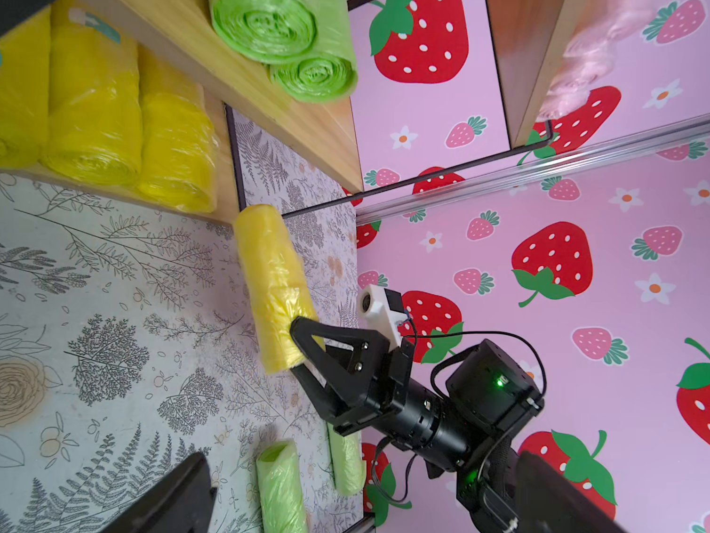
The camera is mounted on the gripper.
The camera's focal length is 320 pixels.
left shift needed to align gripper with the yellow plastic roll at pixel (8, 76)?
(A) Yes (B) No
A
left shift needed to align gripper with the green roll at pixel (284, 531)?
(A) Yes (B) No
A
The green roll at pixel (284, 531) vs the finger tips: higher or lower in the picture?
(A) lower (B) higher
A
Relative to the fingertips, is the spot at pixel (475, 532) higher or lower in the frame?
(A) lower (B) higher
A
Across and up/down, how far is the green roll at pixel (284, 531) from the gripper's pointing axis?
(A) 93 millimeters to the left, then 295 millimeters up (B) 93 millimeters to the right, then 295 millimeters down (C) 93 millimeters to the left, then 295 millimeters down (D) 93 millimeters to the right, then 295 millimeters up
C
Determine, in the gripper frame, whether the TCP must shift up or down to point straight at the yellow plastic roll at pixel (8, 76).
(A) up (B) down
A
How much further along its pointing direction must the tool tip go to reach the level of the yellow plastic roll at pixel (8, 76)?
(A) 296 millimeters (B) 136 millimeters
B
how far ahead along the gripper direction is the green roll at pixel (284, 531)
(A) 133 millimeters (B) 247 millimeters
A
